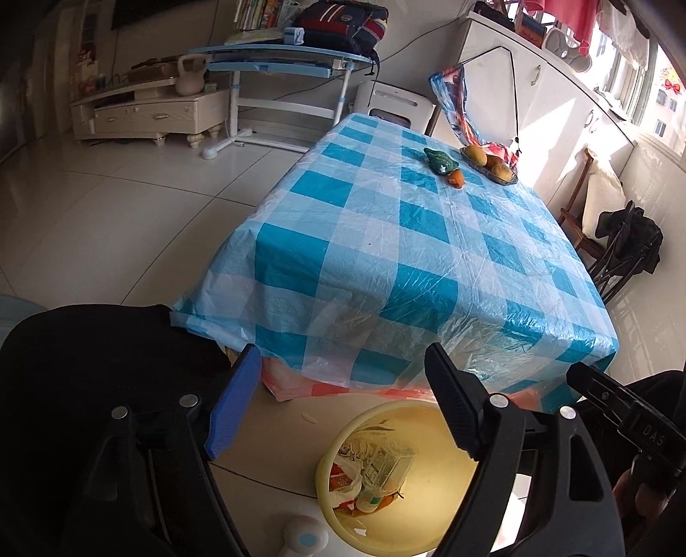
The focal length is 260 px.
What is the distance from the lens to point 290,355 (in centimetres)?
27.0

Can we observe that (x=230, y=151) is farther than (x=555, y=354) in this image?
Yes

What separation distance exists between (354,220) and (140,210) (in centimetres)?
99.1

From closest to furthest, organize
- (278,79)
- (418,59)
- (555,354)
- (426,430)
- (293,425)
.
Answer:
(555,354) < (426,430) < (293,425) < (418,59) < (278,79)

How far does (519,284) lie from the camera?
8.97 inches

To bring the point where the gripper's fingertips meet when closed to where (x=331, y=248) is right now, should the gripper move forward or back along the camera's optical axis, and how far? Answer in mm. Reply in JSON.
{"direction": "forward", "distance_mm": 67}

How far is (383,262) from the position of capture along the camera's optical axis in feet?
0.655

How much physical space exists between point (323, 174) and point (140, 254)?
2.390 ft

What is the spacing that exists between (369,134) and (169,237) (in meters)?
0.699

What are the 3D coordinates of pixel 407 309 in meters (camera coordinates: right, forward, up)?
(0.052, 0.203, -0.024)

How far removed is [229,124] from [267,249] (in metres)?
1.417

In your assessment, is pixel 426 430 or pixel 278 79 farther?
pixel 278 79

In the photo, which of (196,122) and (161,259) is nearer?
(161,259)

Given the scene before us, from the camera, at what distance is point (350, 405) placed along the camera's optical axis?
1.701ft

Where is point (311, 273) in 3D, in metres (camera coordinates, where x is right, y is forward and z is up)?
(-0.023, 0.200, 0.004)

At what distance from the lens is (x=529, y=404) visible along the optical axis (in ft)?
1.027

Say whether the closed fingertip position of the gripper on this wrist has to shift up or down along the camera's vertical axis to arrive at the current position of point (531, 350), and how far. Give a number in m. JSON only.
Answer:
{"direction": "down", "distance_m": 0.038}

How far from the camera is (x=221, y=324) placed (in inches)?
9.79

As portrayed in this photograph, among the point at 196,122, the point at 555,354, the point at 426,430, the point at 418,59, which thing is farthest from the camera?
the point at 196,122

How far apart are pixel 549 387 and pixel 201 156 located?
5.082 ft

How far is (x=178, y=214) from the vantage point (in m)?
0.806

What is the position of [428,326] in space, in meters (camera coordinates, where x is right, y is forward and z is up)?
(0.072, 0.210, -0.040)

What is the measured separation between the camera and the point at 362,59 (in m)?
0.674

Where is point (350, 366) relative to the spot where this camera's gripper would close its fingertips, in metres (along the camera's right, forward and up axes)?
(0.010, 0.148, -0.063)

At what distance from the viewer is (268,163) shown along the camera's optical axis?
3.793 feet

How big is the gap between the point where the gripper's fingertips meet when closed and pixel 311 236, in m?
0.100

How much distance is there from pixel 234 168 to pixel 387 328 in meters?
1.147
